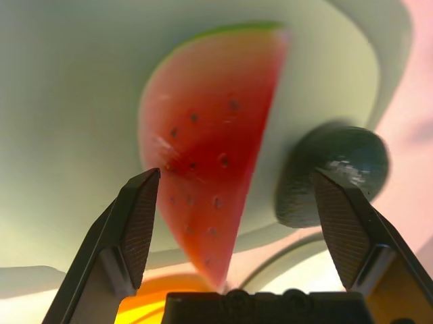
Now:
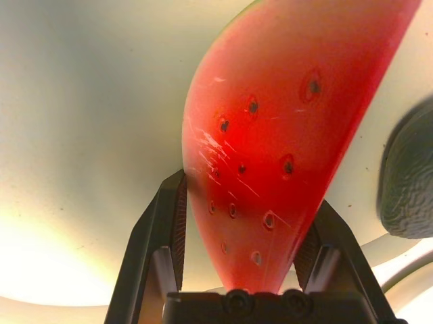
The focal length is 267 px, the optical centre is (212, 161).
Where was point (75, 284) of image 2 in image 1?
out of view
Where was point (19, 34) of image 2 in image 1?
out of view
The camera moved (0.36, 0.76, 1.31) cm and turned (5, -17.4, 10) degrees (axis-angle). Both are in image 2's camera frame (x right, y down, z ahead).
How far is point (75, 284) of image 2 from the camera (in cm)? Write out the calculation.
In image 1: out of view, so can't triangulate
Estimated depth ≈ 15.0 cm
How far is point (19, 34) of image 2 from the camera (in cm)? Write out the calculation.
In image 1: out of view, so can't triangulate
Estimated depth ≈ 9.9 cm
